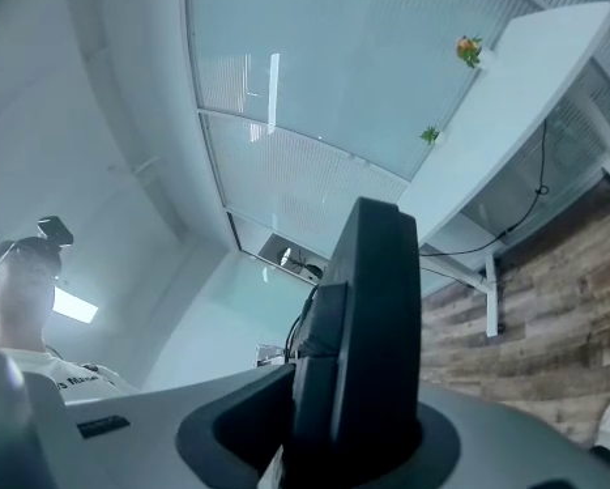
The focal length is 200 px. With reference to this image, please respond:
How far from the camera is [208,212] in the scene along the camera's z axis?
2.44m

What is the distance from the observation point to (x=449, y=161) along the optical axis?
549 mm

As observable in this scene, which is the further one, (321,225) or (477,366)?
(321,225)

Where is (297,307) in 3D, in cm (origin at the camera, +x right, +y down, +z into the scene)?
(-11.4, 86.4, 260.0)

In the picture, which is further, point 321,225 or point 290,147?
point 321,225

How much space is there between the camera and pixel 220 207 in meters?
2.20

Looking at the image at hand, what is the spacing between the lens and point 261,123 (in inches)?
47.32

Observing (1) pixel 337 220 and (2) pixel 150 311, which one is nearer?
(1) pixel 337 220

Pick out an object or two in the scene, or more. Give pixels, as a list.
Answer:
- desk (527, 85)

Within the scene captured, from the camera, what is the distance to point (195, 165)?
6.025 feet

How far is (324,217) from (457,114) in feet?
3.68

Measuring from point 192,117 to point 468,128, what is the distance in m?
1.78

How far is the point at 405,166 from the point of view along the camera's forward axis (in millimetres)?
984

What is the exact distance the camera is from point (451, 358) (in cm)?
92.1

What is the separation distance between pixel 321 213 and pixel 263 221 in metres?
0.75

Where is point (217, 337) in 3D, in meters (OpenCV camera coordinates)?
(-1.175, 1.199, 2.310)

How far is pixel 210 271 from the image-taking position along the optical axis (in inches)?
110.07

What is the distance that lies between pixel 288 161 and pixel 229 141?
1.757 feet
